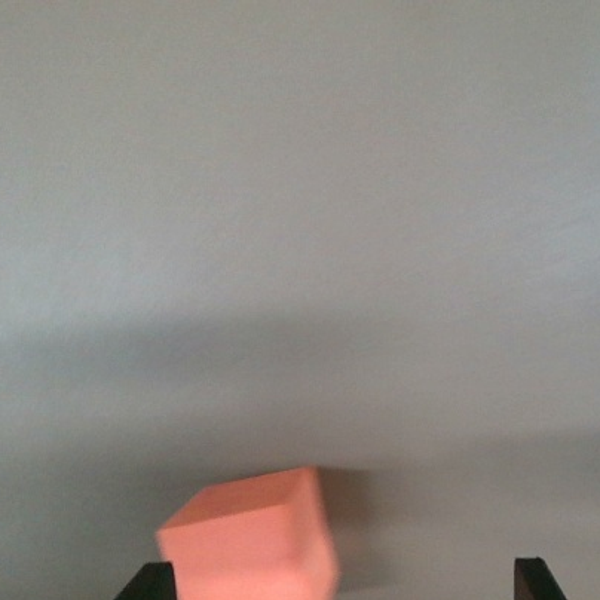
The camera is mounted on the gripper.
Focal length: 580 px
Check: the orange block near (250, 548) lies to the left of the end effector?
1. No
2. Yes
2
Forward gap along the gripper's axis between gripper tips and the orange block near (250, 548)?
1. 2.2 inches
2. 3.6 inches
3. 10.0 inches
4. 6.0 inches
1
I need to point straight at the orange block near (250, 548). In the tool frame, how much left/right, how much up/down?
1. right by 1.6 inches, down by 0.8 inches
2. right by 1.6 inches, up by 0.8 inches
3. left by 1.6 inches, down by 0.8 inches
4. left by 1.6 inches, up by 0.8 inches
3
